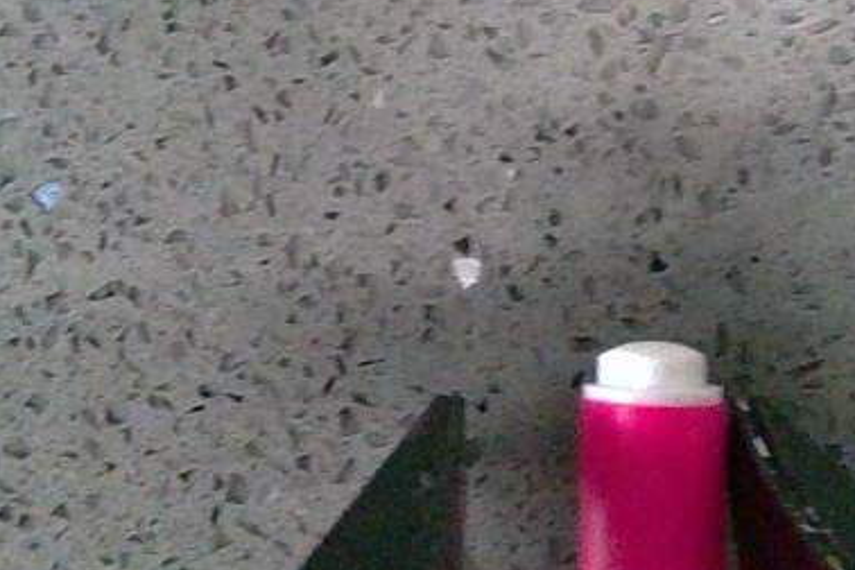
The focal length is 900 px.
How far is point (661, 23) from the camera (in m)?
0.105
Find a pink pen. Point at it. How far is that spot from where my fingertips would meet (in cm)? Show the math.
Where the fingertips would meet: at (574, 430), depth ~ 10.0 cm
Pink pen: at (654, 421), depth ~ 8.5 cm
Forward = object depth - fingertip depth = 8.5 - 10.0 = -1.5 cm
Right of the fingertips ~ 0.6 cm
Down from the fingertips ~ -0.4 cm
Total distance = sqrt(forward**2 + right**2 + down**2) = sqrt((-1.5)**2 + 0.6**2 + (-0.4)**2) = 1.7 cm
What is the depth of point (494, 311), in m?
0.103
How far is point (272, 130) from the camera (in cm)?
10.8
